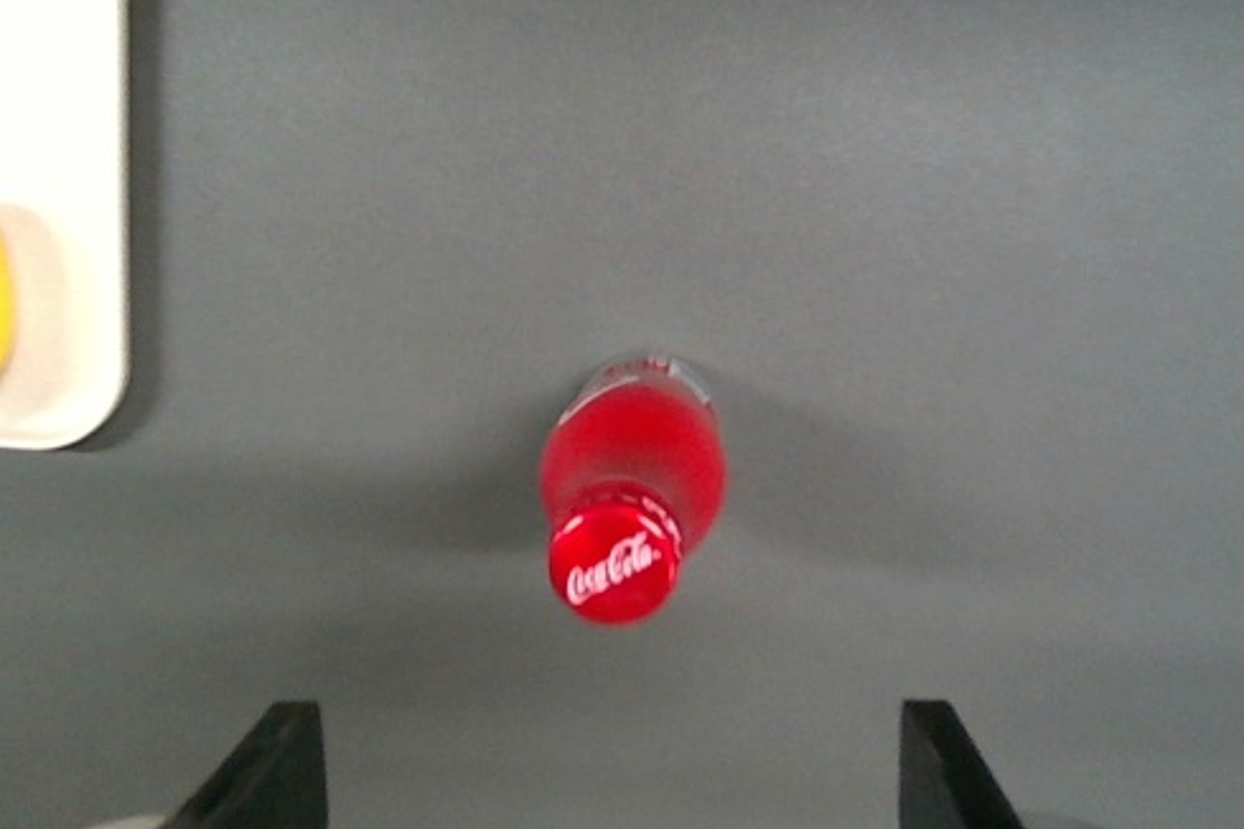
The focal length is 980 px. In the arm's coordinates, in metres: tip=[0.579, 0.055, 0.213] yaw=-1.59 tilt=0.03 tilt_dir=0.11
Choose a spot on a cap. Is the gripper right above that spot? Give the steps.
Cap: pixel (614, 553)
Where the gripper would land: (617, 621)
Error right in the picture ≈ 0.000 m
Error up in the picture ≈ 0.014 m
Picture right, in the arm's axes = (cos(yaw), sin(yaw)) = (cos(-1.59), sin(-1.59)) = (-0.019, -1.000)
Picture up, in the arm's axes = (-sin(yaw), cos(yaw)) = (1.000, -0.019)
Move = error right · picture right + error up · picture up = 0.000 · (-0.019, -1.000) + 0.014 · (1.000, -0.019) = (0.014, 0.000) m
Target = tip + move = (0.579, 0.055) + (0.014, 0.000) = (0.593, 0.055) m
Length of the move = √(0.014² + 0.000²) = 0.014 m
Lined up (within 0.02 m)? 0.014 < 0.02, so yes
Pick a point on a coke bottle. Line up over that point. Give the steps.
Coke bottle: pixel (637, 509)
Where the gripper would land: (617, 621)
Error right in the picture ≈ 0.005 m
Error up in the picture ≈ 0.022 m
Picture right, in the arm's axes = (cos(yaw), sin(yaw)) = (cos(-1.59), sin(-1.59)) = (-0.019, -1.000)
Picture up, in the arm's axes = (-sin(yaw), cos(yaw)) = (1.000, -0.019)
Move = error right · picture right + error up · picture up = 0.005 · (-0.019, -1.000) + 0.022 · (1.000, -0.019) = (0.022, -0.005) m
Target = tip + move = (0.579, 0.055) + (0.022, -0.005) = (0.601, 0.050) m
Length of the move = √(0.022² + (-0.005)²) = 0.023 m
Already lined up (within 0.02 m)? 0.023 ≥ 0.02, so no
